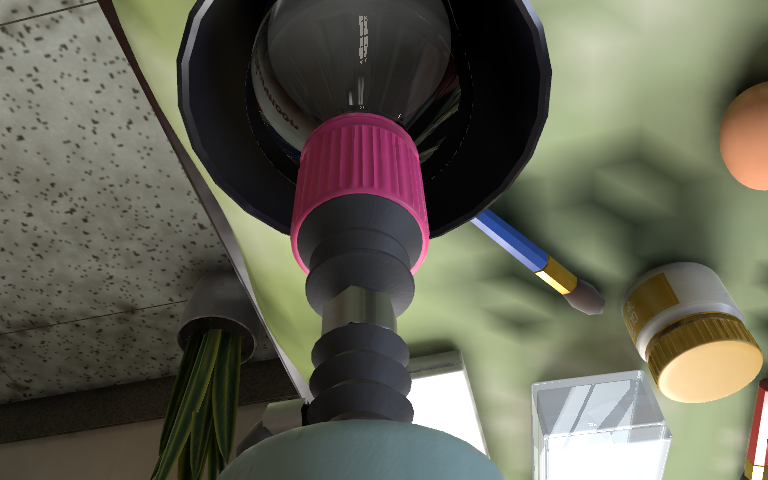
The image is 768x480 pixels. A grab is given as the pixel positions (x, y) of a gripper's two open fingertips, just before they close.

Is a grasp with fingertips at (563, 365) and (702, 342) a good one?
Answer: No

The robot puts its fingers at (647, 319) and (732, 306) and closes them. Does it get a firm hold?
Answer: No

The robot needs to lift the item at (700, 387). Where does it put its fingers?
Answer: [[619, 356], [758, 300]]

